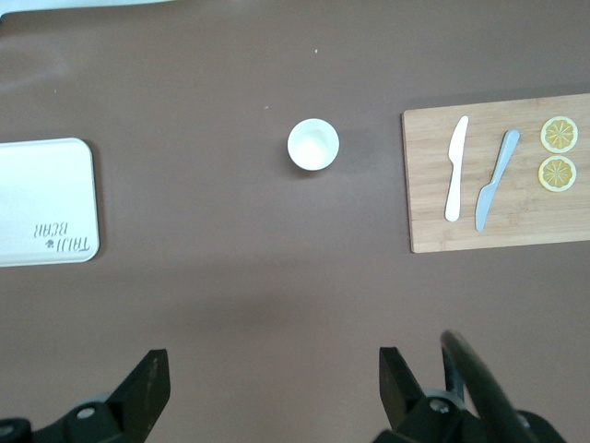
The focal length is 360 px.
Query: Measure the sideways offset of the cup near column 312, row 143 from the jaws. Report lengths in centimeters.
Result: About 3.8 centimeters to the right, I think.
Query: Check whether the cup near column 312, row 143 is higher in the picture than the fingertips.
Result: Yes.
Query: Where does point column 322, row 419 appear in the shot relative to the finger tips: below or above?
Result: Point column 322, row 419 appears below the finger tips in the shot.
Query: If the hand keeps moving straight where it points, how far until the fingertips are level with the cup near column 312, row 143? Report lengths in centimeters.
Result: 40.6 centimeters or so.
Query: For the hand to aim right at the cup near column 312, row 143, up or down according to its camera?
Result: In the picture, up.
